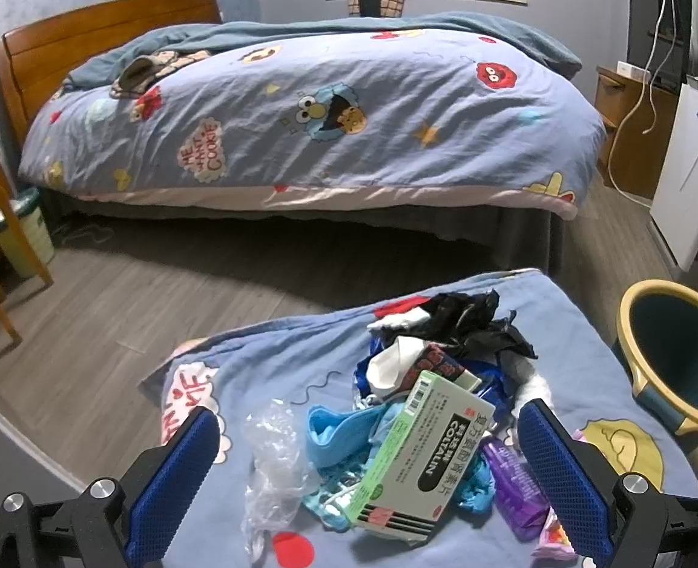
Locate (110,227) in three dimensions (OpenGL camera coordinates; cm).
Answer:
(-94.1, 23.4, -124.0)

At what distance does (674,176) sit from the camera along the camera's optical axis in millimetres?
819

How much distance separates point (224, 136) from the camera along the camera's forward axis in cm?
76.9

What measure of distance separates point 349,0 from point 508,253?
9.585 ft

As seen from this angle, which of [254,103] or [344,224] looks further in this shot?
[344,224]

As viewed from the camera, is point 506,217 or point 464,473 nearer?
point 464,473

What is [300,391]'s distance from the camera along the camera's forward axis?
0.375m

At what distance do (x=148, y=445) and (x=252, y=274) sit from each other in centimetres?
49.6

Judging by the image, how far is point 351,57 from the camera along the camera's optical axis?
0.646 metres

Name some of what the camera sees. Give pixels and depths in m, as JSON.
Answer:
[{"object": "black plastic bag", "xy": [466, 319], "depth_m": 0.315}, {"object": "green-and-white box", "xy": [422, 458], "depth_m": 0.243}, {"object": "purple bottle", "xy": [515, 481], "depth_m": 0.252}, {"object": "yellow-rimmed teal bin", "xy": [684, 358], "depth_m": 0.419}]

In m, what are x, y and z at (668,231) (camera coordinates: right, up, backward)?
(1.018, 0.188, -0.863)

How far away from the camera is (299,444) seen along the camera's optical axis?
0.271 meters

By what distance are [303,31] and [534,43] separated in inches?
23.83

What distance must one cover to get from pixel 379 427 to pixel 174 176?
2.755 ft

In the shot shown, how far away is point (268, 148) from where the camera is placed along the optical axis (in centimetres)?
74.1

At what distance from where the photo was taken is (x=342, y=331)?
41.7 centimetres

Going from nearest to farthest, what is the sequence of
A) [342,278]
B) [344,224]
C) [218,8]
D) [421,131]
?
[421,131], [342,278], [344,224], [218,8]

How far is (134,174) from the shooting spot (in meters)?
0.918
